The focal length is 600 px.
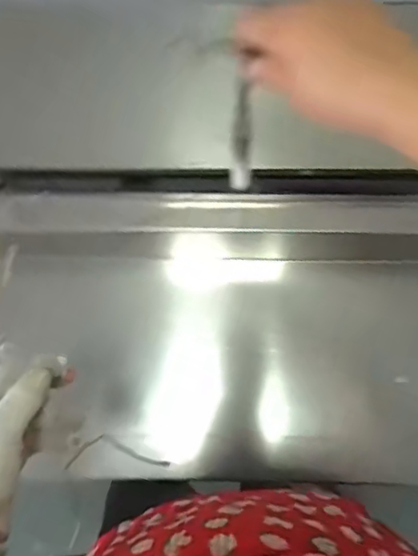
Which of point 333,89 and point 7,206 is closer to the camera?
point 333,89

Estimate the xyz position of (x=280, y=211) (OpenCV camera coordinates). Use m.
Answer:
(0.080, -0.074, 0.676)

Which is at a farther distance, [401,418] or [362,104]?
[401,418]

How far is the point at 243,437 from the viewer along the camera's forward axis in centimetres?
93.0

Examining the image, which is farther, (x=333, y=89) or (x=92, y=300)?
(x=92, y=300)

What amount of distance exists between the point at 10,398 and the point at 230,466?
0.569m

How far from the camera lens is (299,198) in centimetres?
66.0

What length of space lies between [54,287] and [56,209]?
194 millimetres

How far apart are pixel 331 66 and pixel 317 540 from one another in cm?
29.5

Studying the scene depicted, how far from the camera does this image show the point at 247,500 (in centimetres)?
46.6

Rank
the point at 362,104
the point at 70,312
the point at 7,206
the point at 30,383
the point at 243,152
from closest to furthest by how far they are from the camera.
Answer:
the point at 362,104, the point at 30,383, the point at 243,152, the point at 7,206, the point at 70,312

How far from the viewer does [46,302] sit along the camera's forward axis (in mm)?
828

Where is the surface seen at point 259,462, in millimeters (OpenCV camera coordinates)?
(78, 284, 911)

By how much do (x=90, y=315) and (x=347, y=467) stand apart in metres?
0.440

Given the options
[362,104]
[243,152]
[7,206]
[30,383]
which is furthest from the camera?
[7,206]

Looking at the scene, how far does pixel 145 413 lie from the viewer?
37.44 inches

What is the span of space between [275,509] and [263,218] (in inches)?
13.62

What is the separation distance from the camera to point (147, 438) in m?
0.950

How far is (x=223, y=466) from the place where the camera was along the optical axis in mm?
928

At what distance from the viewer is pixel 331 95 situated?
35.7 cm

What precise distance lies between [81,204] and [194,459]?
1.741 feet

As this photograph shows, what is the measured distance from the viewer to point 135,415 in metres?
0.941

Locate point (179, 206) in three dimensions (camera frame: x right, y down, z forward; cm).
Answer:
(-3.2, -7.9, 66.5)
